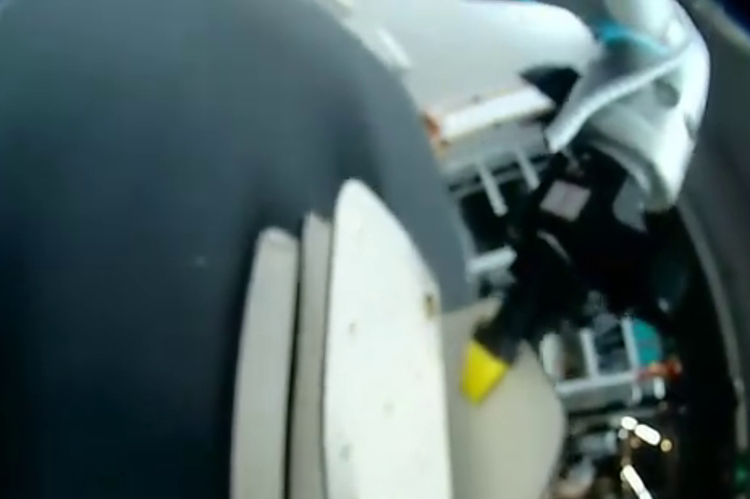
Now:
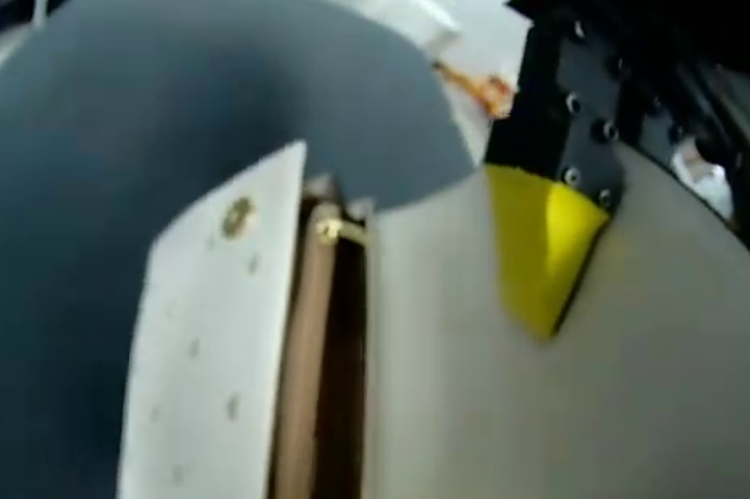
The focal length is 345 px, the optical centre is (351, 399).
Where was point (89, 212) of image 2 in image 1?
[209, 164]
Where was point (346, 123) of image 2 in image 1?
[384, 157]
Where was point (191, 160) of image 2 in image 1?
[296, 152]
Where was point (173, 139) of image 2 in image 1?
[277, 123]
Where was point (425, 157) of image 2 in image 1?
[429, 199]
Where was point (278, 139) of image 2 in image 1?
[350, 158]
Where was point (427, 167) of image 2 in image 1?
[431, 208]
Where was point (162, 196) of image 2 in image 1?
[279, 179]
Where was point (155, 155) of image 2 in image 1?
[265, 133]
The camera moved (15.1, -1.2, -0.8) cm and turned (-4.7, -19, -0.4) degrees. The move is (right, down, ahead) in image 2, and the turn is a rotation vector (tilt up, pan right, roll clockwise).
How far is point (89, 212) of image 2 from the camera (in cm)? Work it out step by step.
Same point in image 1: (209, 164)
Lens distortion: too large to triangulate
Estimated depth: about 15.7 cm
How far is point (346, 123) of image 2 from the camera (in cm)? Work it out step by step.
Same point in image 1: (384, 157)
Lens distortion: too large to triangulate
Estimated depth: about 28.9 cm
